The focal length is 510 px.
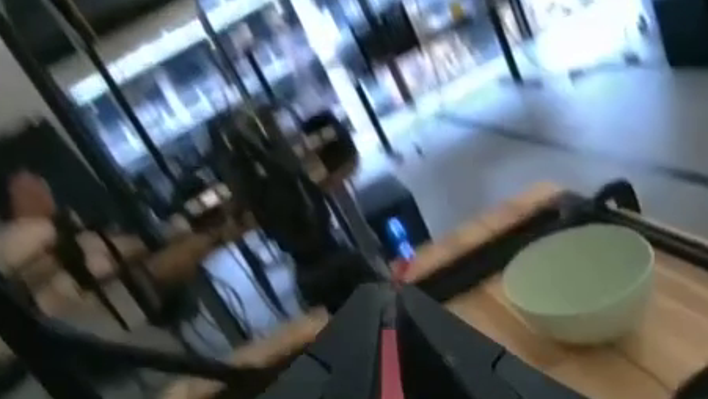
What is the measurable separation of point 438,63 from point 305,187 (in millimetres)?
4130

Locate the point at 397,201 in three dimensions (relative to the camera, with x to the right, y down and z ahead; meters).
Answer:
(0.192, 0.012, 2.238)

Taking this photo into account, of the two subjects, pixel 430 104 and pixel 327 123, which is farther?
pixel 430 104

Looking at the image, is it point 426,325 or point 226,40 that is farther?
point 226,40

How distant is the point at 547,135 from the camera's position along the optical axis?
11.347 ft

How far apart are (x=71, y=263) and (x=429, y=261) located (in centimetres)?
150.5

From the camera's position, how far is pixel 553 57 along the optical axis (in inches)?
180.27

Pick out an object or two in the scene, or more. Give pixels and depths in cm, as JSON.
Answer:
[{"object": "mint bowl", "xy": [578, 281], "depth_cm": 57.4}]

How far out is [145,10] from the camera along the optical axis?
150.71 inches

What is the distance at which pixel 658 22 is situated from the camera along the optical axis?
11.248 feet

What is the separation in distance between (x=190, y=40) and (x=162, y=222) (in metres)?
2.309

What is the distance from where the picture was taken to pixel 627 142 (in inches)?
112.77

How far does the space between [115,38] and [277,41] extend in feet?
3.958

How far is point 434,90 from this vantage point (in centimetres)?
449.5

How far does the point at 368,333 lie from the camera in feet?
0.261

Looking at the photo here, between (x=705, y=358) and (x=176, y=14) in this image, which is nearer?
(x=705, y=358)

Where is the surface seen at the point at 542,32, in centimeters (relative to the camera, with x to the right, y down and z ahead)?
(164.3, -145.5, 450.2)

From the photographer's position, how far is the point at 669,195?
7.313 feet
